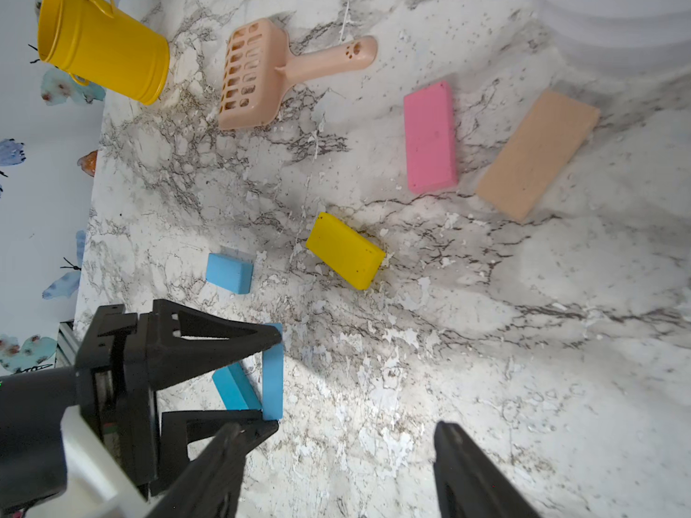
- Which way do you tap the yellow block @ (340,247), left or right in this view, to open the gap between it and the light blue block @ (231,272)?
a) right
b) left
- a) right
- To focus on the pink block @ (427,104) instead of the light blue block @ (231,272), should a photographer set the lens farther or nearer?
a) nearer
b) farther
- a) nearer
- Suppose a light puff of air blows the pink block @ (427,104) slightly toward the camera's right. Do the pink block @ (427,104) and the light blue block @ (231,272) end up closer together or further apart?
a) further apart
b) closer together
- a) further apart
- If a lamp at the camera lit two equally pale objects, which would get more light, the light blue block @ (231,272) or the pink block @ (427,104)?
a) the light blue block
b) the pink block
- b) the pink block
